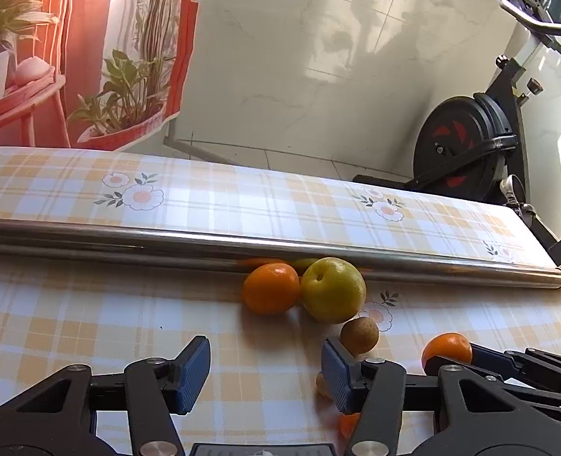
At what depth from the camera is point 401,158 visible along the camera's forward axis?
1.556m

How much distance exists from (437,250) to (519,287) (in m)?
0.121

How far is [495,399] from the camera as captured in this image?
0.232 feet

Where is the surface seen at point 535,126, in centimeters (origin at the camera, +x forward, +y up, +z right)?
(106.4, 40.5, 96.1)

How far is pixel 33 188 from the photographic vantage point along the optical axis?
281mm

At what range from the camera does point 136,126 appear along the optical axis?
2.957ft

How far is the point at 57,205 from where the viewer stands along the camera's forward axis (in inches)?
10.77

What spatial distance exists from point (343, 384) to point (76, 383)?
0.078 metres

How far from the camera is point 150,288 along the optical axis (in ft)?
0.780

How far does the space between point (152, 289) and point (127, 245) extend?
3.6cm

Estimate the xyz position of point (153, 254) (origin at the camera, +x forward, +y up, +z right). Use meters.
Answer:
(0.240, -0.017, -0.089)

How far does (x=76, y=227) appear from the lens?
0.736 ft

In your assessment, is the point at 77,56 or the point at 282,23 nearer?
the point at 77,56

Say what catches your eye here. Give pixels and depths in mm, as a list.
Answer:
- steel pipe [175, 243]: 243 mm
- small brown fruit [360, 335]: 232 mm
- yellow-green fruit [333, 291]: 234 mm
- exercise bike [463, 142]: 1121 mm

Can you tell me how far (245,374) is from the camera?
210mm

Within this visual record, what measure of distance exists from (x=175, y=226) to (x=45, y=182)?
0.146 metres
